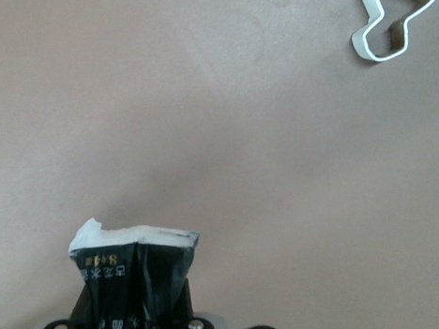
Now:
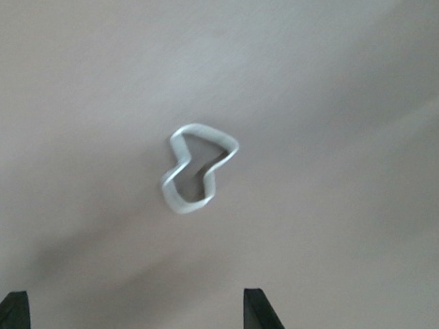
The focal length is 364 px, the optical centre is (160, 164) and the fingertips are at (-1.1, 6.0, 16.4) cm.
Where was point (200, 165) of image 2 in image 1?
[394, 18]
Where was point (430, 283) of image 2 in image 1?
out of view
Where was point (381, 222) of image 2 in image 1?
out of view
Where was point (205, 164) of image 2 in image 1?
[399, 17]
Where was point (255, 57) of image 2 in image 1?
out of view
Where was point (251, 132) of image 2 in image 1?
out of view
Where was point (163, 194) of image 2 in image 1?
[356, 51]
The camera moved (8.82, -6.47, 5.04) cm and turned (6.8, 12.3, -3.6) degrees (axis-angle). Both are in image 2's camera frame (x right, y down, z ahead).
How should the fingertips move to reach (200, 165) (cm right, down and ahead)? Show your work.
In image 1: (394, 18)
Lens distortion: small
Corrected for the turn = (394, 18) rotated by (-6.8, -12.3, 3.6) degrees = (296, 89)
Shift in x = 296 - 200 = 96 px
Pixels from centre = 296 - 160 = 136 px
Depth = (focal length * move right - pixels from centre * move ahead) / shift = (364 * 8.82 - 136 * 5.04) / 96 = (3210.48 - 685.44) / 96 = 2525.04 / 96 = 26.3 cm
Right of the camera = (x - centre x) * depth / focal length = (200 - 160) * 26.3 / 364 = 2.9 cm
Down from the camera = (y - centre y) * depth / focal length = (165 - 164) * 26.3 / 364 = 0.1 cm
Offset = (right, down, depth) - fingertips = (2.9, 0.1, 26.3) - (-1.1, 6.0, 16.4) = (4.0, -5.9, 9.9) cm
Would closing now pinch that exact spot? no
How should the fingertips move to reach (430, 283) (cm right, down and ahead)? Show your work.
In image 1: out of view, so can't triangulate
Depth by eye: about 27.7 cm
Right of the camera: about 20.8 cm
Down from the camera: about 9.2 cm
Offset = (right, down, depth) - fingertips = (20.8, 9.2, 27.7) - (-1.1, 6.0, 16.4) = (21.9, 3.2, 11.3) cm
Would closing now pinch that exact spot? no
